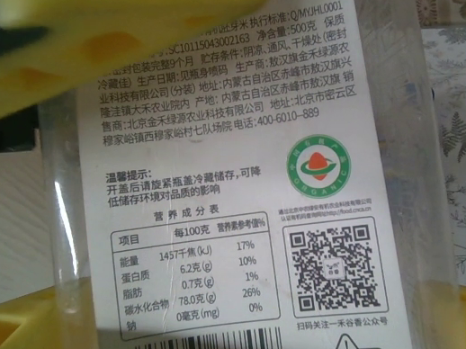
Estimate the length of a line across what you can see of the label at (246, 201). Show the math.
Actual size ≈ 5.7 cm
Opposite edges: (87, 227), (383, 179)
Size in pixels = √((383 - 87)² + (227 - 179)²) = 300 px
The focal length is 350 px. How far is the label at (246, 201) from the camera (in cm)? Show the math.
Depth = focal length · actual size / size in pixels = 350 · 5.7 / 300 = 6.7 cm
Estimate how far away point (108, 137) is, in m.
0.069
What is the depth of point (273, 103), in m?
0.068
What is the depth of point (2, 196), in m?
0.364
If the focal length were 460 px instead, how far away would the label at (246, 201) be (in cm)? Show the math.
Depth = focal length · actual size / size in pixels = 460 · 5.7 / 300 = 8.7 cm
